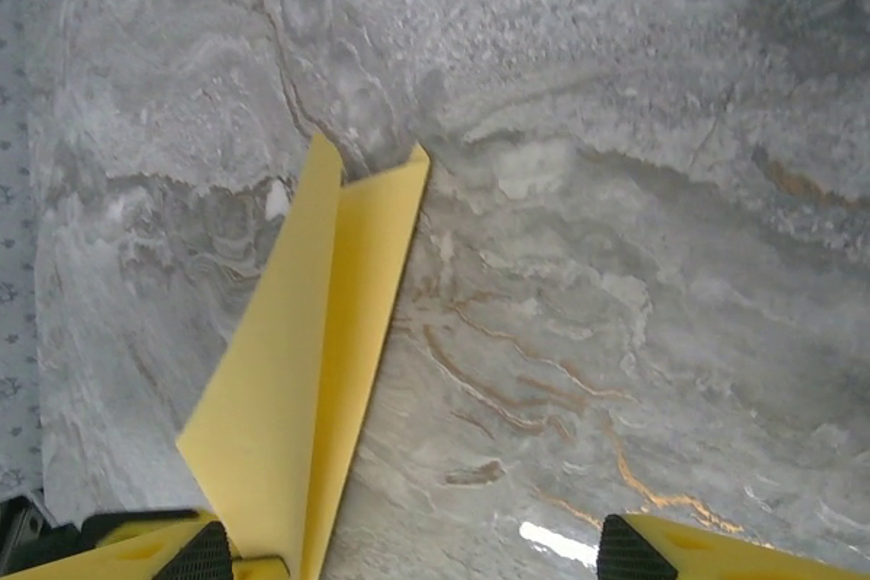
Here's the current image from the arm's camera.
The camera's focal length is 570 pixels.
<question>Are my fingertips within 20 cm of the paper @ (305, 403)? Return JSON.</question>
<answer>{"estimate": true}</answer>
